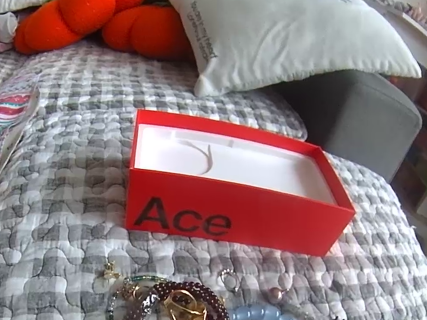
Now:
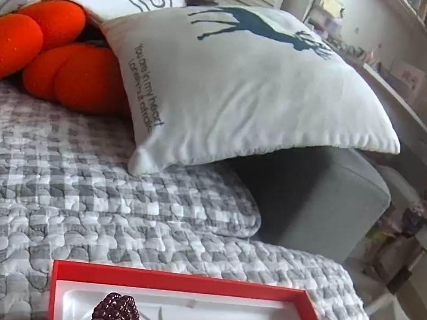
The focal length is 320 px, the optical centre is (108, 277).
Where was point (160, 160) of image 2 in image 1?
[219, 85]
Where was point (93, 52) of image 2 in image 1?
[159, 11]
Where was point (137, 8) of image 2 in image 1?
out of view
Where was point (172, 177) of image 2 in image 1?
[230, 100]
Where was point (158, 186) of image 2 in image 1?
[219, 104]
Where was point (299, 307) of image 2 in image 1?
[317, 159]
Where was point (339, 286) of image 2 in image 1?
[375, 183]
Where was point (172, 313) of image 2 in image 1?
[218, 149]
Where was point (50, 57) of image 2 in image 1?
[123, 16]
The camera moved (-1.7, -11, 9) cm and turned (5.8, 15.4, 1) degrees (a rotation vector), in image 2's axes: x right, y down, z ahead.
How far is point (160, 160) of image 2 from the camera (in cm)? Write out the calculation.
Same point in image 1: (219, 85)
Lens distortion: too large to triangulate
Estimated depth ≈ 37.9 cm
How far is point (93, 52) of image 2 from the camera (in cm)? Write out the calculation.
Same point in image 1: (159, 11)
Lens distortion: too large to triangulate
Estimated depth ≈ 45.1 cm
